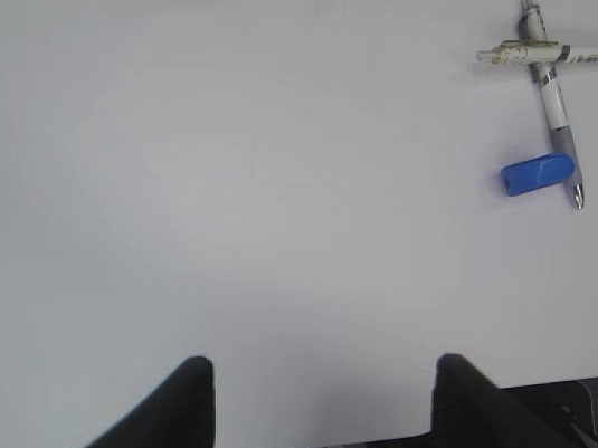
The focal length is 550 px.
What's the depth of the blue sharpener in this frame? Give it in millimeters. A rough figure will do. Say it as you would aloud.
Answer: Three hundred forty-two millimetres.
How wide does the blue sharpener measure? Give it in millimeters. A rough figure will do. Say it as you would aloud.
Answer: Eighteen millimetres.
